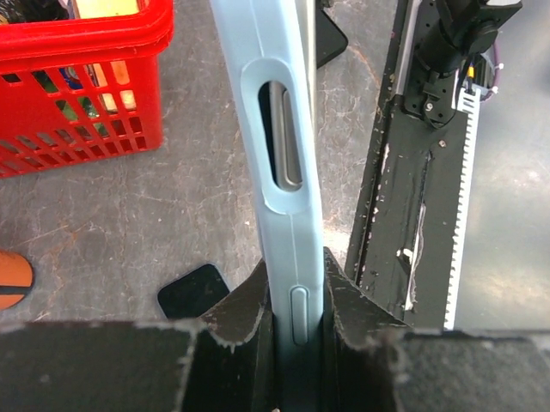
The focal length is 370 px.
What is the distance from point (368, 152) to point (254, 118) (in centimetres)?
44.4

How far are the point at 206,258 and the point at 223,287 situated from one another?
1.49 inches

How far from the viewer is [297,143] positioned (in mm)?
62

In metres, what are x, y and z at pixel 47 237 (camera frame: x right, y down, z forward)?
(-0.235, 0.033, 0.403)

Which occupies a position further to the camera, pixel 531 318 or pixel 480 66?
pixel 480 66

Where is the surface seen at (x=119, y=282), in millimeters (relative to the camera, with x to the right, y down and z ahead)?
(-162, 81, 402)

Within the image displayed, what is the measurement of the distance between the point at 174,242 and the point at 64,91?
0.199 meters

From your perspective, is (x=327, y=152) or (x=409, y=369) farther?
(x=327, y=152)

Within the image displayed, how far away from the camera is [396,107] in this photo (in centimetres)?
49.7

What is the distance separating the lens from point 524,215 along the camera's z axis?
48.5cm

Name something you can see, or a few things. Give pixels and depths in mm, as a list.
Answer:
- grey table (192, 215): 429 mm
- pale blue phone case (282, 154): 63 mm

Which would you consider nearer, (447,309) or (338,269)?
(338,269)

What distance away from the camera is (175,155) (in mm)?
442

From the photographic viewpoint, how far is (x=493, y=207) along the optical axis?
481 mm

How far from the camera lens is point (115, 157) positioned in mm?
432

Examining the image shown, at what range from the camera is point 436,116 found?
0.493 metres

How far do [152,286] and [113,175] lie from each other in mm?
131

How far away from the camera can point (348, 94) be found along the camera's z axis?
19.48 inches
